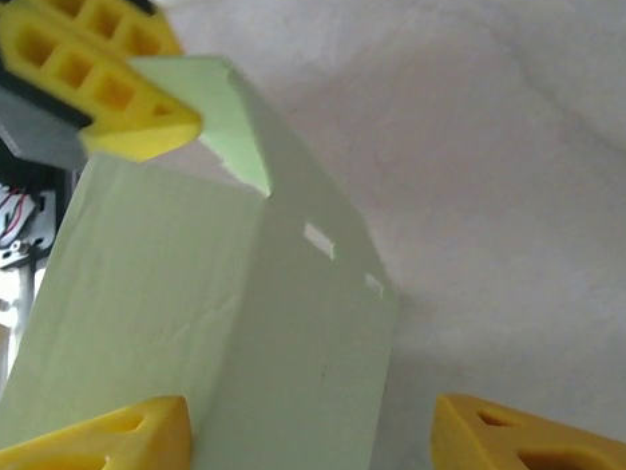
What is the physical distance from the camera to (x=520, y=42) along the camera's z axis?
33.7cm

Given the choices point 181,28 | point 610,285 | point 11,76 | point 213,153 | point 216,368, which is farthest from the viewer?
point 181,28

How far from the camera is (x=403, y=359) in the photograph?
0.295m

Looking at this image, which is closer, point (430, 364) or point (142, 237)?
point (142, 237)

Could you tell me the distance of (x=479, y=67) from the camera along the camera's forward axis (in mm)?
341

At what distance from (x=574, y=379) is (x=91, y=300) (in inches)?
9.54

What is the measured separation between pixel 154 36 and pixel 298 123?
22.2cm

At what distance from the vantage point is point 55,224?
43.1cm

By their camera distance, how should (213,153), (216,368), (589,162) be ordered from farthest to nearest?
(213,153) > (589,162) > (216,368)

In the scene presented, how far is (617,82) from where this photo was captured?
305mm

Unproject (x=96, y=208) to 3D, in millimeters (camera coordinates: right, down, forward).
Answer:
(-45, -6, 108)

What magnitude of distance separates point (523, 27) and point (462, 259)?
0.528 feet

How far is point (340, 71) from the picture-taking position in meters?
0.383

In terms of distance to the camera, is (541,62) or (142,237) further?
(541,62)

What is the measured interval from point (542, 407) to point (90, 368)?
23.5 centimetres

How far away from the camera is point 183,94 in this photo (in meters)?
0.160

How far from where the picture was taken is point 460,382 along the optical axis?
28.0cm

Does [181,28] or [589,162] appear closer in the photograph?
[589,162]

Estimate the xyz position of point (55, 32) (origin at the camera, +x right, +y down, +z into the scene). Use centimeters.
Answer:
(-7.3, -5.7, 14.6)

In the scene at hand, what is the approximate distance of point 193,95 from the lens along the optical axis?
0.160 m

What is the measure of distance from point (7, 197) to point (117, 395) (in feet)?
1.447

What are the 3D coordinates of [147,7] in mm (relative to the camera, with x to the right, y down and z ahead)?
(-52, -71, 162)

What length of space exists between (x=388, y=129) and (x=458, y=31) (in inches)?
3.31
